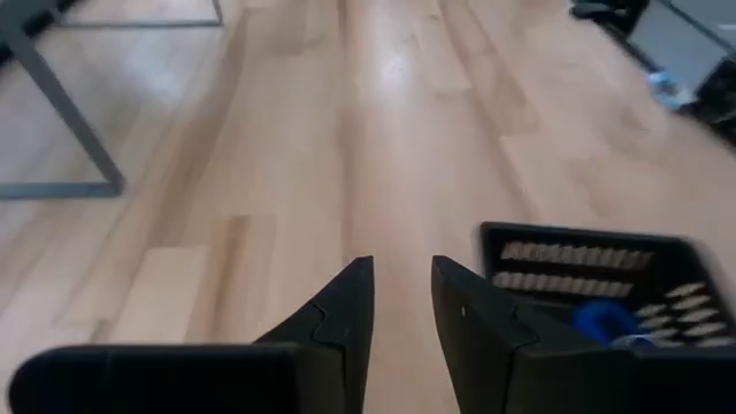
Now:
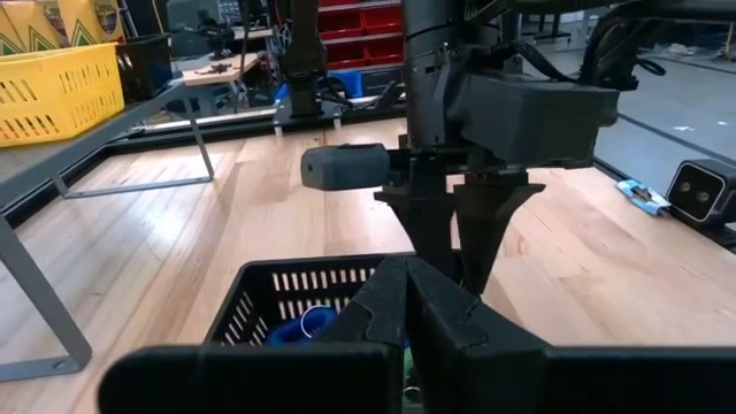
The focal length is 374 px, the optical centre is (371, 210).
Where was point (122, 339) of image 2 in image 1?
[150, 174]
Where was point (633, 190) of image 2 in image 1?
[661, 84]
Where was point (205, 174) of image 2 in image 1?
[213, 16]
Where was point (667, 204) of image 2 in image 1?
[692, 100]
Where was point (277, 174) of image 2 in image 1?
[292, 24]
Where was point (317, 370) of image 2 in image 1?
on the gripper
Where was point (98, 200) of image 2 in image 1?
[98, 35]
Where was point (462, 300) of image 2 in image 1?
on the gripper
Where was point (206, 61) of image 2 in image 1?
out of view
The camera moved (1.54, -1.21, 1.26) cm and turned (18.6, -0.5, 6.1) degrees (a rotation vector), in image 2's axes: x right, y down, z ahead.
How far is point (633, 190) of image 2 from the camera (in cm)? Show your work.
Same point in image 1: (661, 84)
Lens distortion: small
With the camera's turn undone = (661, 84) rotated by (-18.6, 0.5, -6.1) degrees = (639, 181)
Disparity in y = 181 - 190 = -9 px, too small to triangulate
Depth ≈ 39.2 cm
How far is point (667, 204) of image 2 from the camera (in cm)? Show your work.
Same point in image 1: (692, 100)
Lens distortion: small
With the camera's turn undone = (692, 100) rotated by (-18.6, 0.5, -6.1) degrees = (674, 192)
Disparity in y = 192 - 204 = -12 px
Pixels from centre = 192 - 210 = -18 px
Depth = (focal length × move down - pixels from centre × move ahead) / disparity = (374 × (-1.21) - (-18) × 1.26) / (-12) = (-452.54 - (-22.68)) / (-12) = -429.86 / (-12) = 35.8 cm
